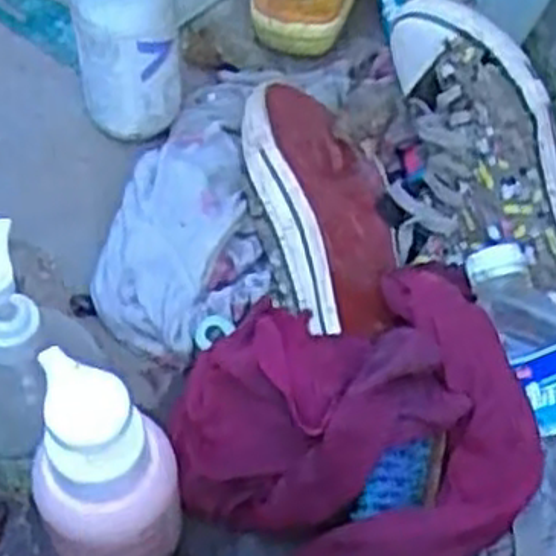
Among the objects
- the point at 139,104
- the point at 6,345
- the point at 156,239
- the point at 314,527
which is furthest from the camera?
the point at 139,104

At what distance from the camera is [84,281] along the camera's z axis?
24.52 inches

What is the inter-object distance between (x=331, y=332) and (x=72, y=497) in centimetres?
18.5

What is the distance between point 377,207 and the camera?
64.9 centimetres

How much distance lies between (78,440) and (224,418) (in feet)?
0.48

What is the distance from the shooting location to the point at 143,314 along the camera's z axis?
1.948 ft

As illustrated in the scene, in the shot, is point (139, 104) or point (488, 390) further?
point (139, 104)

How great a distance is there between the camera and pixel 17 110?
727 millimetres

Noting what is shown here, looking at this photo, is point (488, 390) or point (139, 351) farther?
point (139, 351)

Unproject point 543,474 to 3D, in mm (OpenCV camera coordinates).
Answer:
(135, 100, 513)

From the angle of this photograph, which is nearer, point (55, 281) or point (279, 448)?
point (279, 448)

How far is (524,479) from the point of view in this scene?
1.675 ft

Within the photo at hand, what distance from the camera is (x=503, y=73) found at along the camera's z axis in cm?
59.4

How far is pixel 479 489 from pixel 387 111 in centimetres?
28.4

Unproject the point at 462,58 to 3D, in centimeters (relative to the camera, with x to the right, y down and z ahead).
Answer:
(11.0, -13.1, 61.0)

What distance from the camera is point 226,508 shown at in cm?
54.3

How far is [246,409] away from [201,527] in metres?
0.07

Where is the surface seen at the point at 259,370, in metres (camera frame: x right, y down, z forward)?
(-0.010, 0.050, 0.544)

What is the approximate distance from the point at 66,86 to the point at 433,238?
0.28 m

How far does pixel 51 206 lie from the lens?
653mm

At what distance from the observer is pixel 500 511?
498 millimetres

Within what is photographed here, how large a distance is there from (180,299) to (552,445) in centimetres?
22.4

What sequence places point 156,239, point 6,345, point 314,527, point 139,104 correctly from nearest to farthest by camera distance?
1. point 6,345
2. point 314,527
3. point 156,239
4. point 139,104
